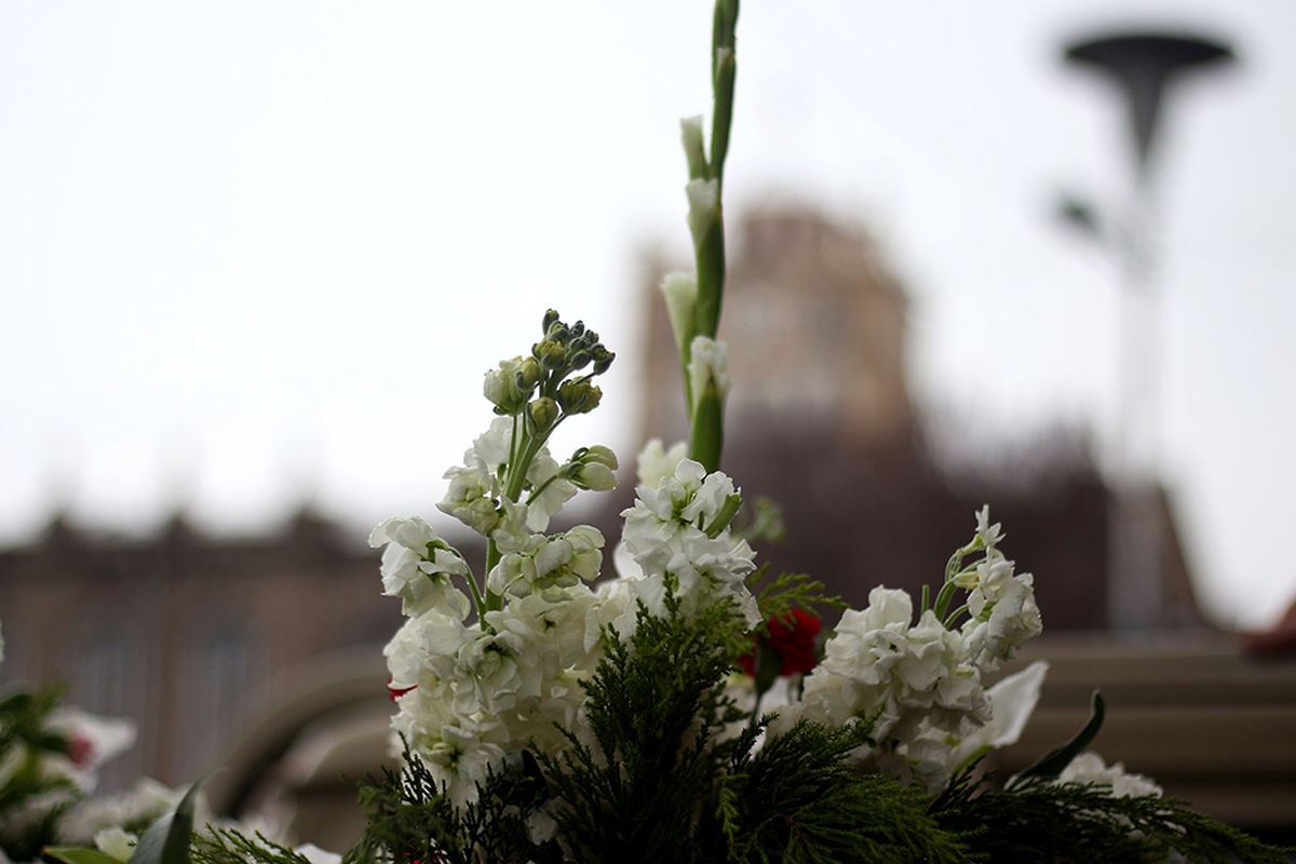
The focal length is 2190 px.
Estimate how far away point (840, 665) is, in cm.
108.9
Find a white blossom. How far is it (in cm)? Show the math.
Position in the image: (1108, 777)
Opposite edges: (1067, 765), (1160, 792)
Span in pixels = sqrt((1160 - 1067)^2 + (792 - 765)^2) = 97 px
Actual span ≈ 5.2 cm
Distance = focal length * actual span / span in pixels = 2190 * 5.2 / 97 = 117.4 cm
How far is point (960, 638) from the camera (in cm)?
107.8
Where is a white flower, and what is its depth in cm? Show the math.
Position in the image: (895, 673)
Opposite edges: (824, 657), (984, 693)
Span in pixels = sqrt((984 - 824)^2 + (693 - 657)^2) = 164 px
Actual span ≈ 8.1 cm
Distance = focal length * actual span / span in pixels = 2190 * 8.1 / 164 = 108.2 cm
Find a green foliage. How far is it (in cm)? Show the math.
Position in the image: (1070, 746)
Opposite edges: (1038, 777), (1106, 706)
Span in pixels = sqrt((1106 - 1038)^2 + (777 - 706)^2) = 98 px
Actual span ≈ 5.1 cm
Distance = focal length * actual span / span in pixels = 2190 * 5.1 / 98 = 114.0 cm
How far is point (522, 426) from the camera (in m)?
1.067
